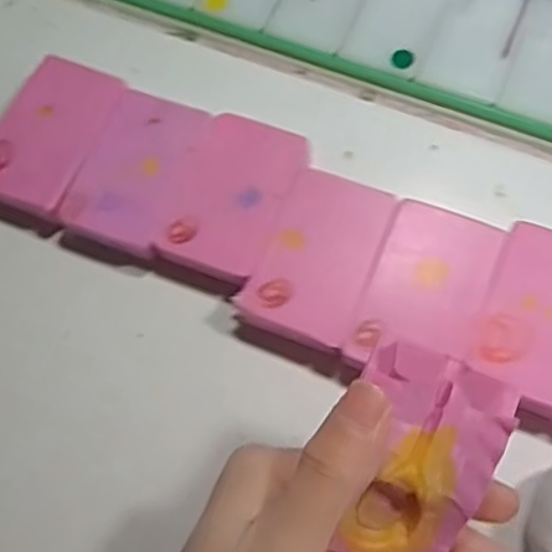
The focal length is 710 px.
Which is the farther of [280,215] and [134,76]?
[134,76]

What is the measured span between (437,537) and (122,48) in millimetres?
266

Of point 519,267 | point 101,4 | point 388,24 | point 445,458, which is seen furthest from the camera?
point 101,4

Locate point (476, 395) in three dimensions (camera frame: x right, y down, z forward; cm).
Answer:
(5.8, 3.4, 20.0)

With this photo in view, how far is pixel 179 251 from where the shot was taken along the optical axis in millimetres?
289

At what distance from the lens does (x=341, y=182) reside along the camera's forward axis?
0.952ft

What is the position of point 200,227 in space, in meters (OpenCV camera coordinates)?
(-0.030, -0.020, 0.291)

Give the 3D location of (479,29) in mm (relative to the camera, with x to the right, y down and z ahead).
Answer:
(95, -115, 322)

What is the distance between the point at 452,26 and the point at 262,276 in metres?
0.152

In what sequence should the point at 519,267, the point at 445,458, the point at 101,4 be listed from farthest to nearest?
the point at 101,4 > the point at 519,267 > the point at 445,458

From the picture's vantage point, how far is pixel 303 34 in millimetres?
334

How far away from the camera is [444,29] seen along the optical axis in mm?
324

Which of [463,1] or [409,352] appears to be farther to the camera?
[463,1]

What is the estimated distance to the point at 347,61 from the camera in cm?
32.6

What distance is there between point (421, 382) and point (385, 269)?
0.268ft

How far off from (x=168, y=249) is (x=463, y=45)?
0.164 metres

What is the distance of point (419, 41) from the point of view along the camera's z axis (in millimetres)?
323

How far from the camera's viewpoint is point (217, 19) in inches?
13.56

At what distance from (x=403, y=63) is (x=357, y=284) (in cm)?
11.4

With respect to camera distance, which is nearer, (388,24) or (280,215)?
(280,215)

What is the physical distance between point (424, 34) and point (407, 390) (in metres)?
0.194

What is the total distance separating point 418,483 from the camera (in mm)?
200

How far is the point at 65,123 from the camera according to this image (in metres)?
0.315
